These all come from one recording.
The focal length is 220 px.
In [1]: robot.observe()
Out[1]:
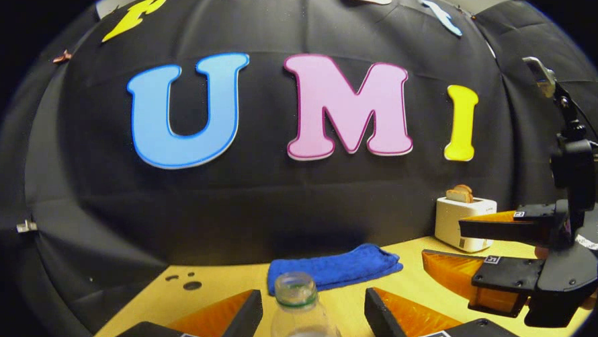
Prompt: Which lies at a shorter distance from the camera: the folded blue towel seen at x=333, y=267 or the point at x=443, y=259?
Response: The point at x=443, y=259.

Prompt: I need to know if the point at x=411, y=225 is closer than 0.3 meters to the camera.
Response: No.

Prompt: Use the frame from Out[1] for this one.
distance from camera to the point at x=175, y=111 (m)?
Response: About 0.445 meters.

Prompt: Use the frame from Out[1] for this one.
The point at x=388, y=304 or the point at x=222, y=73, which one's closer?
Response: The point at x=388, y=304.

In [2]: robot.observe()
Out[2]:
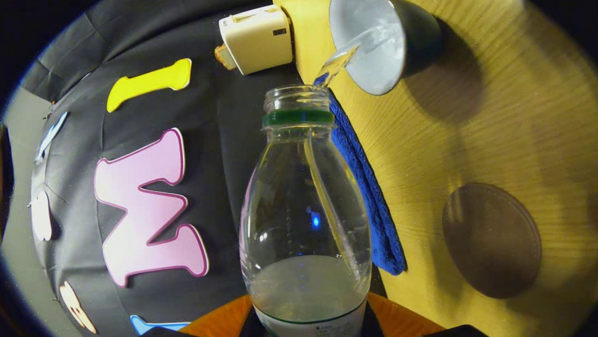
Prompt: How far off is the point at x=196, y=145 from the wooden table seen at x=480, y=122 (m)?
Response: About 0.493 meters.

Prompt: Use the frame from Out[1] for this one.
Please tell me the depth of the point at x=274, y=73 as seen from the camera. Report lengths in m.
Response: About 0.484 meters.

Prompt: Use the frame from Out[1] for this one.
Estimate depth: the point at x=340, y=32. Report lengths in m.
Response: About 0.507 meters.

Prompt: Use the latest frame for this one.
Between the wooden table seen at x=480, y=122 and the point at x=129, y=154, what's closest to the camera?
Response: The wooden table seen at x=480, y=122.

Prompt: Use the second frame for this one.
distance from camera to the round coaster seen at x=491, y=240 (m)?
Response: About 0.084 meters.

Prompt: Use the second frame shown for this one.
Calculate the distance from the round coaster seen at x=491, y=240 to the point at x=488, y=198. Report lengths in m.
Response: About 0.030 meters.

